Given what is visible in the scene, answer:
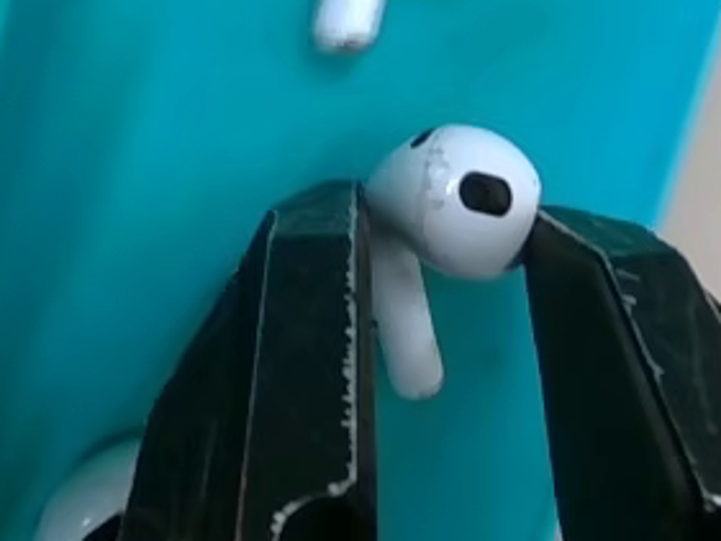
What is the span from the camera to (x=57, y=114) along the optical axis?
0.093 meters

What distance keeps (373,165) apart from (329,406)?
0.045m

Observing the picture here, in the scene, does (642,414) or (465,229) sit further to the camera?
(465,229)

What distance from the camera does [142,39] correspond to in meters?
0.095

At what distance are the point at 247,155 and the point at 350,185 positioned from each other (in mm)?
11

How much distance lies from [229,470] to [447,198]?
0.124 ft

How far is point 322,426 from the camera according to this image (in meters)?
0.064

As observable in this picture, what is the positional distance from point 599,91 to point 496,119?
0.012m

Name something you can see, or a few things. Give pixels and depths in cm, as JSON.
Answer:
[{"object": "tiny white stemmed earbud", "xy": [447, 224], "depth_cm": 9.2}]

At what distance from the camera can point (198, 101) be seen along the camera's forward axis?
0.325 ft

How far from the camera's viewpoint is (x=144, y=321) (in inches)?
4.12

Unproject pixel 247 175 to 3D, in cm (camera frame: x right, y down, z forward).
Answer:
(-1.1, -1.0, 10.3)

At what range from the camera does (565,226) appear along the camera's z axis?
0.090 m

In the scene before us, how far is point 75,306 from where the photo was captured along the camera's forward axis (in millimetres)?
101

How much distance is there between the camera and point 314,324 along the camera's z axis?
2.81 inches

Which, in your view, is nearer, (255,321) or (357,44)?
(255,321)

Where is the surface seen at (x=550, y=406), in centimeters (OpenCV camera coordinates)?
(1.7, 1.2, 9.1)
